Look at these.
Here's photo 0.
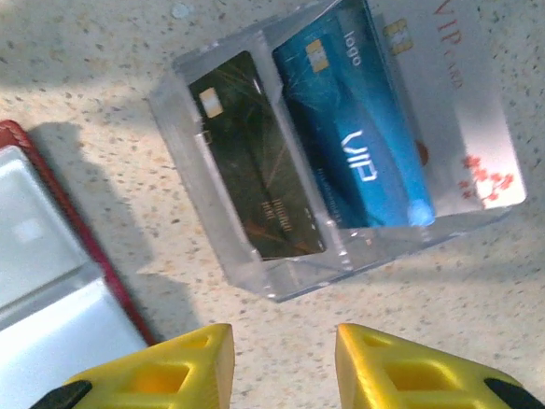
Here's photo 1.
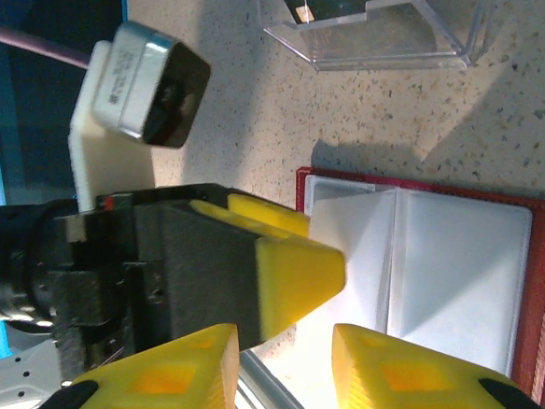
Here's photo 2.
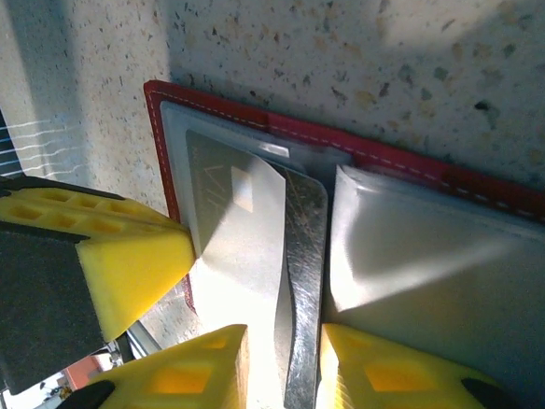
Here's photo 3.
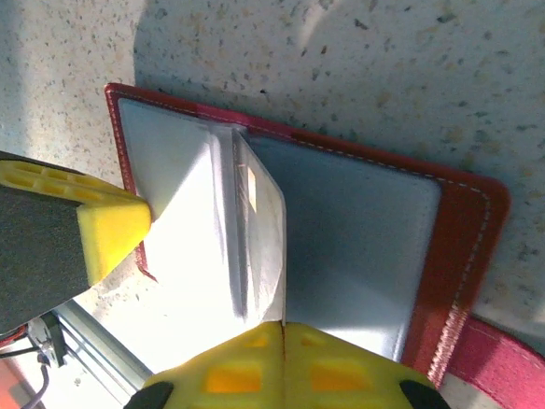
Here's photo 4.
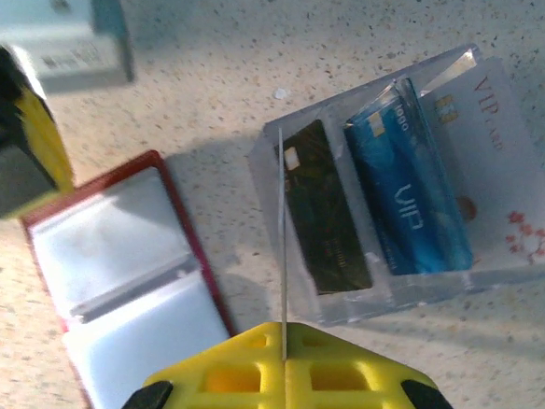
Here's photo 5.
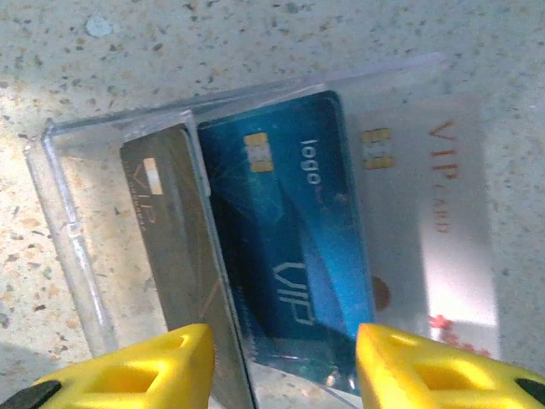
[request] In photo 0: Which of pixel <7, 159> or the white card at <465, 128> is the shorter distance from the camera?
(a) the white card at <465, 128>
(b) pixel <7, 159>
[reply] (a) the white card at <465, 128>
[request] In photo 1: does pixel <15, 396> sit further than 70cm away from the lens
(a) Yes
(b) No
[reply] (b) No
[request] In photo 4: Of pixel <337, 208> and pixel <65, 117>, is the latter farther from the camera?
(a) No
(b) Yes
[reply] (b) Yes
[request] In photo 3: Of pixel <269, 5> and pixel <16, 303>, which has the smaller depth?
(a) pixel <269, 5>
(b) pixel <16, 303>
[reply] (a) pixel <269, 5>
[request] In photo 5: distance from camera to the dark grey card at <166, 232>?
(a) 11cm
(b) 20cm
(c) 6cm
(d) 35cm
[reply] (a) 11cm
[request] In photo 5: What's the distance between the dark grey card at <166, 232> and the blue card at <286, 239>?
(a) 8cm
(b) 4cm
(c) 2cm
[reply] (b) 4cm
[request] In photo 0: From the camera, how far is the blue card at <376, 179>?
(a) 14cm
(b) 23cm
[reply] (a) 14cm
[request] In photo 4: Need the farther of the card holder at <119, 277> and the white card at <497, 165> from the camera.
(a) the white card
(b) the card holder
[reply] (b) the card holder
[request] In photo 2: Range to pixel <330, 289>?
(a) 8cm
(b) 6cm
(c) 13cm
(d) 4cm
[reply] (a) 8cm
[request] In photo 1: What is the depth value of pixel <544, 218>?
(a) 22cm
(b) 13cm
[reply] (b) 13cm
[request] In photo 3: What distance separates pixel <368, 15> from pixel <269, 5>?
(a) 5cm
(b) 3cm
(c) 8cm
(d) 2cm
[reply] (b) 3cm
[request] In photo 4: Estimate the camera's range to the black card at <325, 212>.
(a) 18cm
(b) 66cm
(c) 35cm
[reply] (a) 18cm
